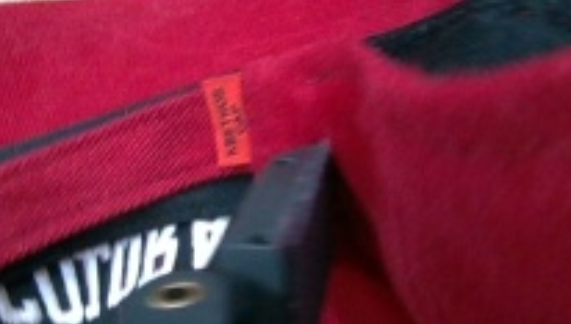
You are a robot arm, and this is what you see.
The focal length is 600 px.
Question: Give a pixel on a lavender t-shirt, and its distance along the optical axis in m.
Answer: I can't answer that: there isn't a lavender t-shirt in the photo.

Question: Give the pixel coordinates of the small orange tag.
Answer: <228, 120>

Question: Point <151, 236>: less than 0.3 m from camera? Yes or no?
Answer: yes

